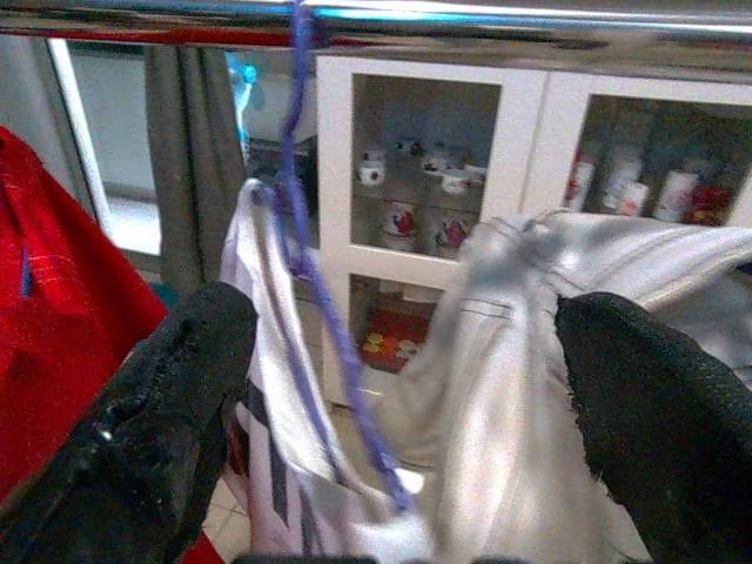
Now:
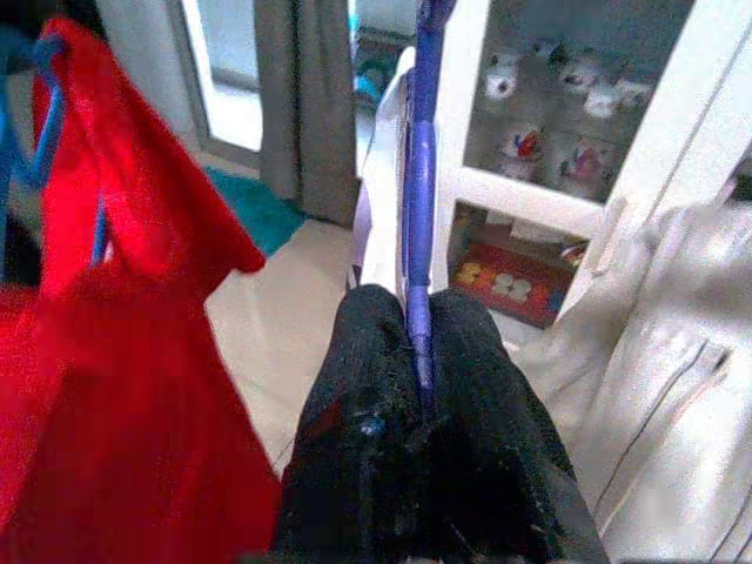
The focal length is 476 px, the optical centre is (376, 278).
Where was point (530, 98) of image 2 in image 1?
[400, 184]
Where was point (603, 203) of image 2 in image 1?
hidden
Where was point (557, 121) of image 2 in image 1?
[424, 201]
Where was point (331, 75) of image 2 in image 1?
[227, 179]
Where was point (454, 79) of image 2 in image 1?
[336, 173]
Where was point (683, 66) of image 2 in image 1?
[503, 153]
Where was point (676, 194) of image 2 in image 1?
hidden
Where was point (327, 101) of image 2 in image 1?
[224, 202]
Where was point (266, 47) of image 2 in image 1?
[162, 158]
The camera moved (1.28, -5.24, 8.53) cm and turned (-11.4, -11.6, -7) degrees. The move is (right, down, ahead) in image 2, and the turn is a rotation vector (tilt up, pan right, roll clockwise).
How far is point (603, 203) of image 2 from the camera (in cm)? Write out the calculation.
Match in image 1: hidden, so can't triangulate
Estimated depth ≈ 72.7 cm
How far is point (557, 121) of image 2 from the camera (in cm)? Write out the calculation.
Match in image 1: (424, 201)
Lens distortion: small
With the camera's turn undone = (424, 201) rotated by (11.4, 11.6, 7) degrees = (547, 107)
Parallax in y = 107 - 121 = -14 px
Pixels from centre = 107 - 278 = -171 px
Depth = (focal length × move down - pixels from centre × move ahead) / parallax = (476 × (-5.24) - (-171) × 8.53) / (-14) = (-2494.24 - (-1458.63)) / (-14) = -1035.61 / (-14) = 74.0 cm
